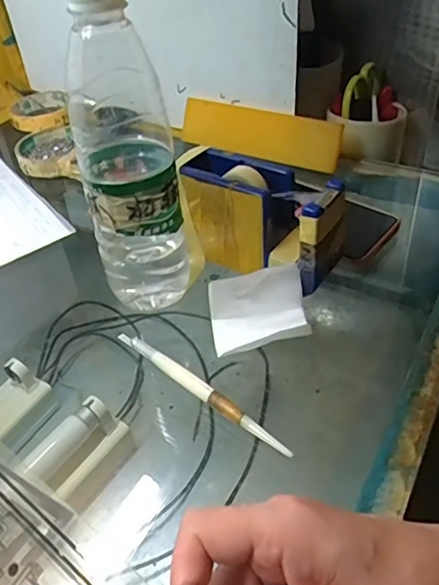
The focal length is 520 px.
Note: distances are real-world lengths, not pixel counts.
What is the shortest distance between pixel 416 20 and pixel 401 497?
0.478 meters

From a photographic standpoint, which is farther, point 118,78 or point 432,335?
point 432,335

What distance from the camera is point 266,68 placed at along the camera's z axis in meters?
0.535

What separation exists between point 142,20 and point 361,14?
0.246 metres

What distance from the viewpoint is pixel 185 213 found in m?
0.421

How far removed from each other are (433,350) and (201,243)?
192 millimetres

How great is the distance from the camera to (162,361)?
1.158 feet

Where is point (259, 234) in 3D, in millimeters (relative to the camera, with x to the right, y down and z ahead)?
(30, -43, 389)

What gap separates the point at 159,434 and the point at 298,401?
0.146 m

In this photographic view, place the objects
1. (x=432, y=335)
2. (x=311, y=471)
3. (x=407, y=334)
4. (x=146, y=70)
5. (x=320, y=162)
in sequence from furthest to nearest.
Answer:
(x=407, y=334) > (x=320, y=162) > (x=311, y=471) > (x=432, y=335) > (x=146, y=70)

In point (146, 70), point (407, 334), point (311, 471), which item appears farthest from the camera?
point (407, 334)

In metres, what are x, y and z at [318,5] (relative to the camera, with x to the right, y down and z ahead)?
(0.118, -0.340, 0.609)

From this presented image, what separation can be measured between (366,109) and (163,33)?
9.45 inches

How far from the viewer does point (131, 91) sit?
1.094ft

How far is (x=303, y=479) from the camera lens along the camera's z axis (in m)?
0.478

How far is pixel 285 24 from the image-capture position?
49.0 centimetres

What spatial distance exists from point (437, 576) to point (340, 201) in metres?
0.237

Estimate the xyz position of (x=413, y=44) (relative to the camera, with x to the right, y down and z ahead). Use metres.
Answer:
(0.206, -0.264, 0.548)

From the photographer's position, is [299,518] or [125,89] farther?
[125,89]

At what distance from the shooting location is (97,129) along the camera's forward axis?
355 millimetres

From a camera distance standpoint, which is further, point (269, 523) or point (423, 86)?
point (423, 86)

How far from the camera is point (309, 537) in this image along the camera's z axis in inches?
8.11

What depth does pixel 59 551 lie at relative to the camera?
25.7cm
